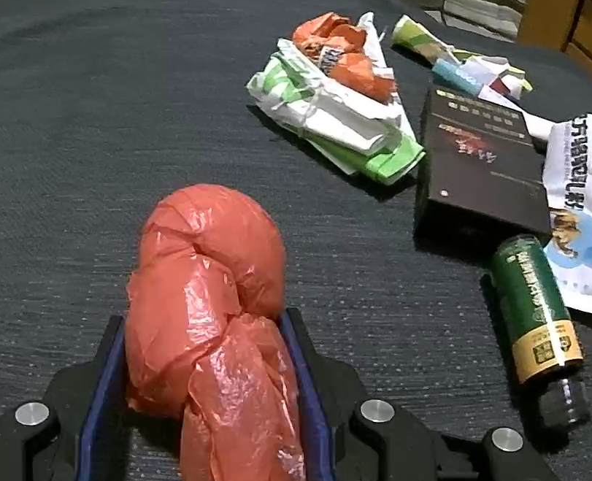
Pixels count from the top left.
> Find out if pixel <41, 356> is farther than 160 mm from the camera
No
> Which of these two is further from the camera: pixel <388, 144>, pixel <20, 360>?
pixel <388, 144>
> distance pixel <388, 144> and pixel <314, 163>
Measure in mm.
32
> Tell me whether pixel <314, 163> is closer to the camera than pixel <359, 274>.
No
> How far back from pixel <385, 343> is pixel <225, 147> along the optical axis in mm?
52
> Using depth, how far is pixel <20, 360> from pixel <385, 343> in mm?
110
